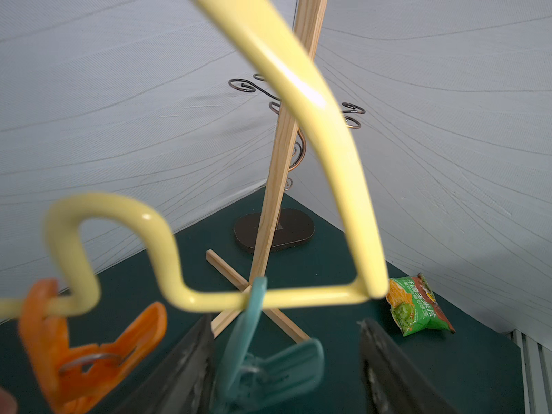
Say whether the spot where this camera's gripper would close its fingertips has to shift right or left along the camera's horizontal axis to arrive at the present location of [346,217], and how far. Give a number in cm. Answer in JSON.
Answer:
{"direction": "right", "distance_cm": 1.8}

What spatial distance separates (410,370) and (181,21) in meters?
0.487

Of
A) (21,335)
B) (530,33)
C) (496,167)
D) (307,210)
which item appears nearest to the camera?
(21,335)

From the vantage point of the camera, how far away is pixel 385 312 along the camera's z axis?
49.2 centimetres

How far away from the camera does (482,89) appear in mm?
401

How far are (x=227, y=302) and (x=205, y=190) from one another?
53.0cm

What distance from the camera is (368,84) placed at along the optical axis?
0.524 meters

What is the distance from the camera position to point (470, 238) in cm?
50.4

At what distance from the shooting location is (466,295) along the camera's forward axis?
1.829 ft

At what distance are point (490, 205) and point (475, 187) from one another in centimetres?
4.5

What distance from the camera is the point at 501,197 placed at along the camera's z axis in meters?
0.442

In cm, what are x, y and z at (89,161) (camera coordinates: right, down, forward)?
(-29.9, -6.9, 38.7)

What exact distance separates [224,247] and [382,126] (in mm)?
462

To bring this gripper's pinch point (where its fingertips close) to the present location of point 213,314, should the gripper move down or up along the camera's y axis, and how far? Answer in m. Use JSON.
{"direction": "down", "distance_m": 0.129}

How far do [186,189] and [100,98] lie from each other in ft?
0.796

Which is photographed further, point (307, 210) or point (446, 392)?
point (307, 210)

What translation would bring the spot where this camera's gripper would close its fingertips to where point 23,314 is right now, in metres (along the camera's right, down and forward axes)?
(-0.105, -0.008, 0.002)

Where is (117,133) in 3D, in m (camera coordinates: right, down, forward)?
(-0.261, -0.114, 0.395)

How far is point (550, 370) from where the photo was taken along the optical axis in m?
0.449

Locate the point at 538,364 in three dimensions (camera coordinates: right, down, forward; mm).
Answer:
(538, 302, 455)

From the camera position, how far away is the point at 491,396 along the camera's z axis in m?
0.401

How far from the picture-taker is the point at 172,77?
412 mm

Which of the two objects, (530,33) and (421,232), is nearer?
(530,33)

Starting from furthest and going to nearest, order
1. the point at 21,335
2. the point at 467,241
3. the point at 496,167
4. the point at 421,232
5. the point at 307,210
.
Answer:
the point at 307,210 → the point at 421,232 → the point at 467,241 → the point at 496,167 → the point at 21,335

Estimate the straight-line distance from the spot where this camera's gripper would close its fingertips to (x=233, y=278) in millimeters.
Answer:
405

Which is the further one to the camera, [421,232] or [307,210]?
[307,210]

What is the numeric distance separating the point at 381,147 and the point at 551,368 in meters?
0.548
